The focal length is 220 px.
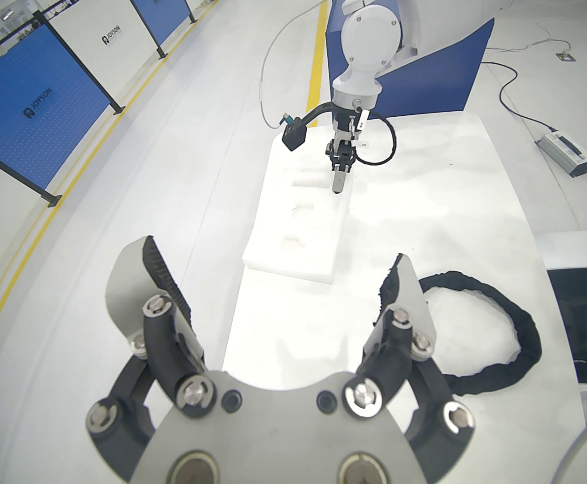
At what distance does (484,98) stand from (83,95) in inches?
159.98

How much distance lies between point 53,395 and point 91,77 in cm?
345.5

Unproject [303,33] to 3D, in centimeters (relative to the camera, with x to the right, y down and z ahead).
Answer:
(12.2, -249.8, 256.1)

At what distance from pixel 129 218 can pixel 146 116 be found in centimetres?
161.3

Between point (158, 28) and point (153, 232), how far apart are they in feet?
13.144

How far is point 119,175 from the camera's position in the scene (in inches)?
77.96

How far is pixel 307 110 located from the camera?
1792 millimetres

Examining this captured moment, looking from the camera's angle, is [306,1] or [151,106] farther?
[306,1]

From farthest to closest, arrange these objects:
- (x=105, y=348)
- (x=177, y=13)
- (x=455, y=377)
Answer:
(x=177, y=13)
(x=105, y=348)
(x=455, y=377)

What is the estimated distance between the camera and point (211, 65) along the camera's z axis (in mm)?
2712

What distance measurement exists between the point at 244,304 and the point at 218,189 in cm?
128.0

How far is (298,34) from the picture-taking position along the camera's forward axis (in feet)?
8.443

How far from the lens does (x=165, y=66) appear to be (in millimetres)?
3180

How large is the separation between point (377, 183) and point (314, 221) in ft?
0.665

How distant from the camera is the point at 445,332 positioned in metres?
0.380

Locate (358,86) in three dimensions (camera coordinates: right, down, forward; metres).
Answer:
(0.100, -0.241, 0.342)

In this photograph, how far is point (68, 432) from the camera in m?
0.919

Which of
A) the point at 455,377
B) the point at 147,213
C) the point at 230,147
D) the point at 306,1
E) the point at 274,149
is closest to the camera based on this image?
the point at 455,377

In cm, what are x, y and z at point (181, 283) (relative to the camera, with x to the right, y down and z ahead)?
(-64.7, 24.1, 124.7)

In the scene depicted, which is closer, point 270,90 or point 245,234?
point 245,234

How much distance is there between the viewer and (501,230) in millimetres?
447

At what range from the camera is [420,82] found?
633mm
